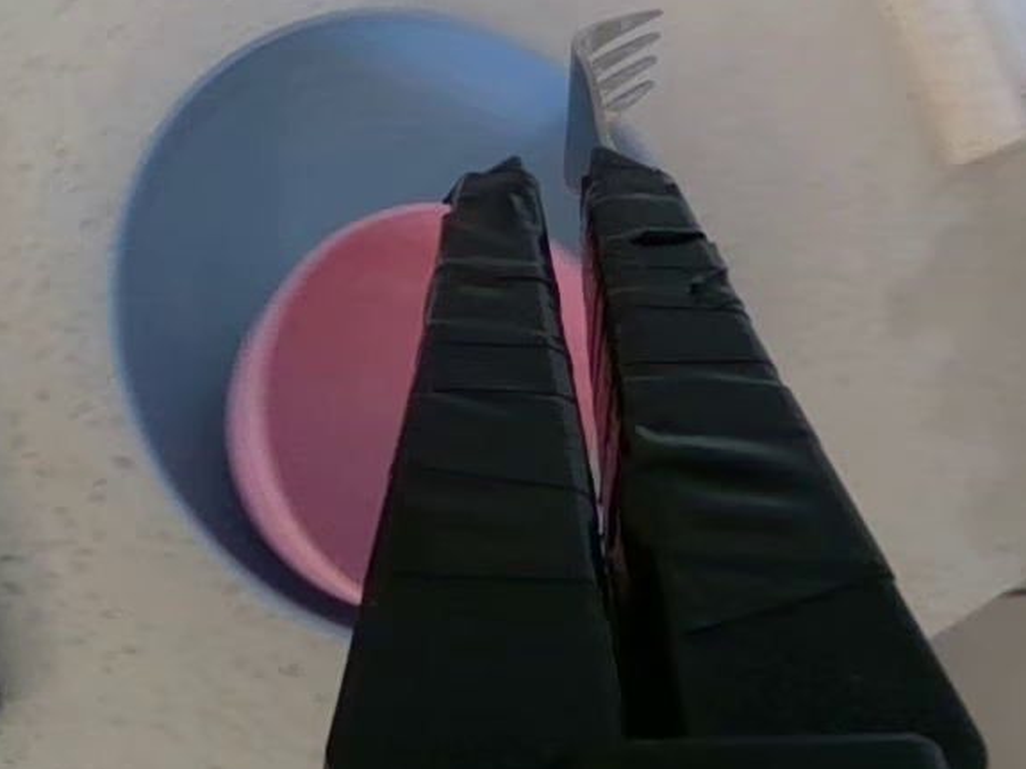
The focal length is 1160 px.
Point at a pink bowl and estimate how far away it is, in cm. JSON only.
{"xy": [334, 398], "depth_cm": 29.8}
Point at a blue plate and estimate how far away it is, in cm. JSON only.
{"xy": [256, 182], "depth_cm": 34.9}
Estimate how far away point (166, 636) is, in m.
0.311
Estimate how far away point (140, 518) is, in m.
0.318
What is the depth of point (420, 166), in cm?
37.7
